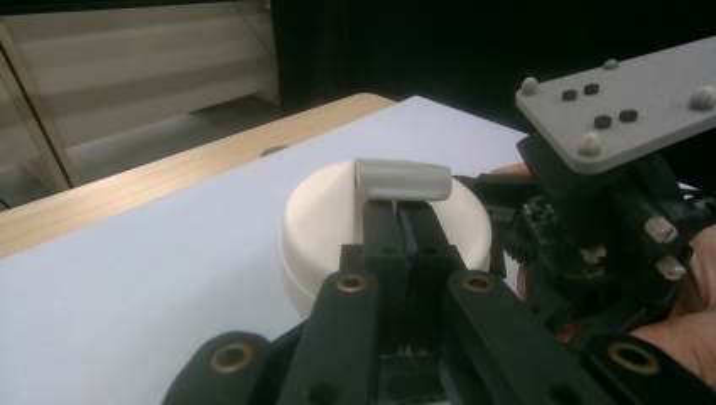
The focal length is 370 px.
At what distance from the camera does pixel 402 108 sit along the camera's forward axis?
0.527 meters

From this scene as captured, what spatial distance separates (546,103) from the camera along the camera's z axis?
0.410 feet

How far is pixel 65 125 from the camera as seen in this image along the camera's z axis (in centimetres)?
118.2

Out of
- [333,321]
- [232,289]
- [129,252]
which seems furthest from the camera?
[129,252]

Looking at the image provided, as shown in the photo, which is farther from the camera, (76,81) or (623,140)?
(76,81)

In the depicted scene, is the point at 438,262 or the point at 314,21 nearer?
the point at 438,262

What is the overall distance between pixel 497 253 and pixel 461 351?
0.376 ft

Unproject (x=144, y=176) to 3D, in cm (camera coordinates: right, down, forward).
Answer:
(-22.8, -2.8, 38.8)

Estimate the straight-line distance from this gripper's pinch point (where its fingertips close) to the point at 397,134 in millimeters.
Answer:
360

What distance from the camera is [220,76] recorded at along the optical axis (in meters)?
1.505

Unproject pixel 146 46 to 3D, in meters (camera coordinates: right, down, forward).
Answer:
(-0.730, -0.539, 1.250)

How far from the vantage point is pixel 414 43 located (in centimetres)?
95.3

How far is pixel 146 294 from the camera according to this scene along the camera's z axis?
24.3cm

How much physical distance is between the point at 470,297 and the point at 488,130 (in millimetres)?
457

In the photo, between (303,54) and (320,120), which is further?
(303,54)

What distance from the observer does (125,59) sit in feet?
4.019

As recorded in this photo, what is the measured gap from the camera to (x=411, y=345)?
0.268 feet

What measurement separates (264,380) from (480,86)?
0.835 m

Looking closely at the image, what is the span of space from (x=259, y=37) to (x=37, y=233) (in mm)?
1442

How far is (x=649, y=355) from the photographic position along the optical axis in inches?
2.23

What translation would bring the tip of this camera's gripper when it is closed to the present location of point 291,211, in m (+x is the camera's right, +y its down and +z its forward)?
(-0.035, -0.004, 0.024)

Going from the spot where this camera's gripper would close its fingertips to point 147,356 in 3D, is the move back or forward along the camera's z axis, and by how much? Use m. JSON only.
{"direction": "forward", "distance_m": 0.095}

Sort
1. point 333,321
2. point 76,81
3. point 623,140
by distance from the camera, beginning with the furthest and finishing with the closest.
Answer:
point 76,81, point 623,140, point 333,321

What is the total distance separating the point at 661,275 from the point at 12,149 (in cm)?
152.3

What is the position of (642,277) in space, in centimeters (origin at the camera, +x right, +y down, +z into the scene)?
(8.9, 2.3, 11.3)

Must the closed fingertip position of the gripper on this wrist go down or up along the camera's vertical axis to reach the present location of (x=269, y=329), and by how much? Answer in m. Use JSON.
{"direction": "down", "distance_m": 0.071}

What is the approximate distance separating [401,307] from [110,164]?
6.074 ft
